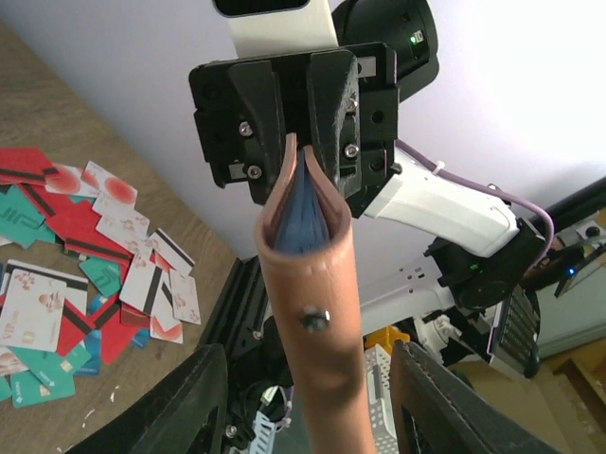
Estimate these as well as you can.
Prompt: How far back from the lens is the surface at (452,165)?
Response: 69.7 cm.

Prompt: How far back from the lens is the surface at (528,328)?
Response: 85.8 cm.

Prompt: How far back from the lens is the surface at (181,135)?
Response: 72.4 cm.

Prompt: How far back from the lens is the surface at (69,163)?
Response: 54.0 cm.

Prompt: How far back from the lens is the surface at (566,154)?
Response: 67.4 cm.

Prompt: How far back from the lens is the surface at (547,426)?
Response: 288.4 cm.

